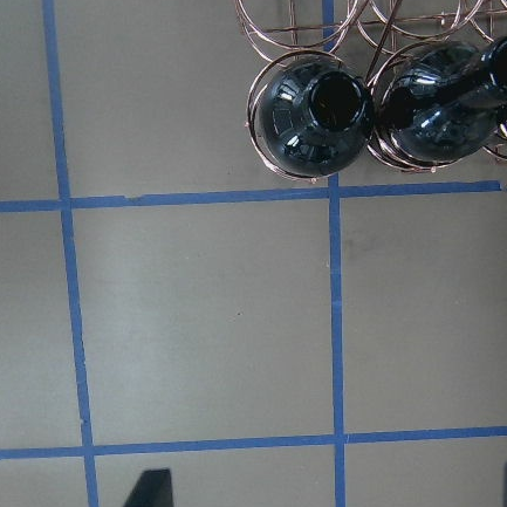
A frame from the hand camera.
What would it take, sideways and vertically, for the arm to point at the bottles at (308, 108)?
The lateral and vertical move bringing the gripper in line with the bottles at (308, 108) is 0.2 inches to the left and 4.9 inches up.
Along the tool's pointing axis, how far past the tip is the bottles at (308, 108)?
The approach-axis offset between the TCP and the bottles at (308, 108) is 3.6 inches.
